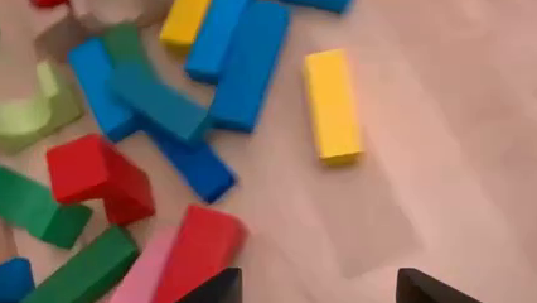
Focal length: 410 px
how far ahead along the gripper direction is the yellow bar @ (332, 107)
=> 15.7 cm
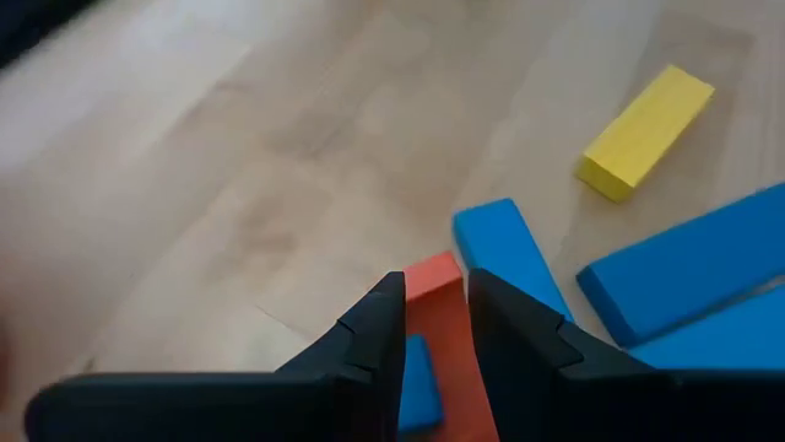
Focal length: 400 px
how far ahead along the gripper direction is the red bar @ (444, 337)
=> 0.8 cm
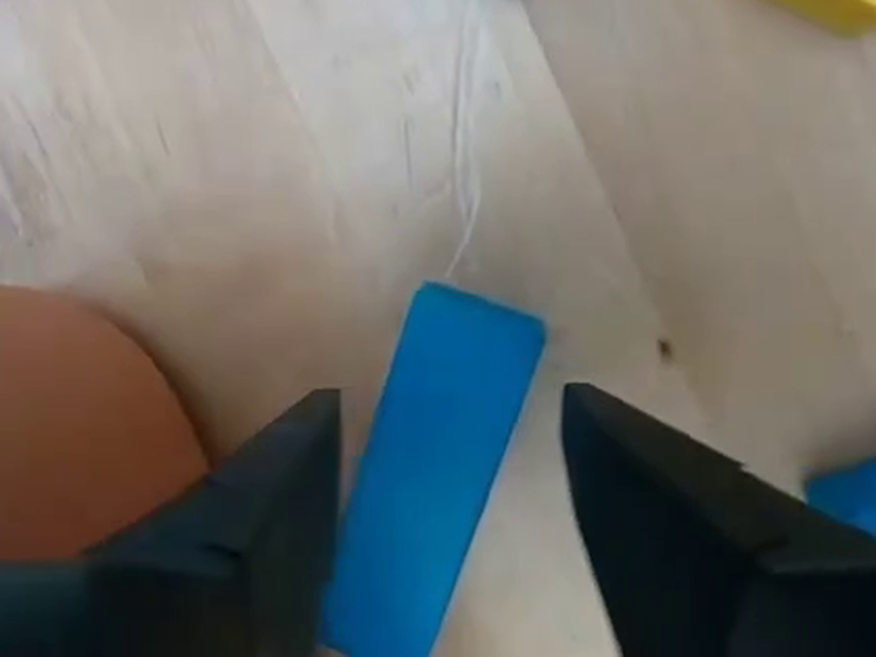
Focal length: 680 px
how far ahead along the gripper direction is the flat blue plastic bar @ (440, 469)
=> 0.8 cm
